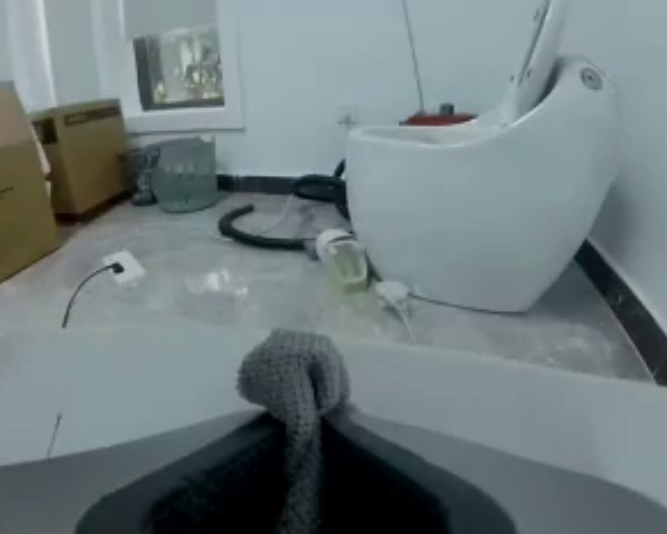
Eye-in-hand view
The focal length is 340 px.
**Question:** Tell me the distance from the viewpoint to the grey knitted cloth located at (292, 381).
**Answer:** 0.10 m.

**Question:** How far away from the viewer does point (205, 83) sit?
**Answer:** 1.77 m.

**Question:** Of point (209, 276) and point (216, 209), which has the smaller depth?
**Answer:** Point (209, 276).

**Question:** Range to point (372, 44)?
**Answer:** 1.40 m.

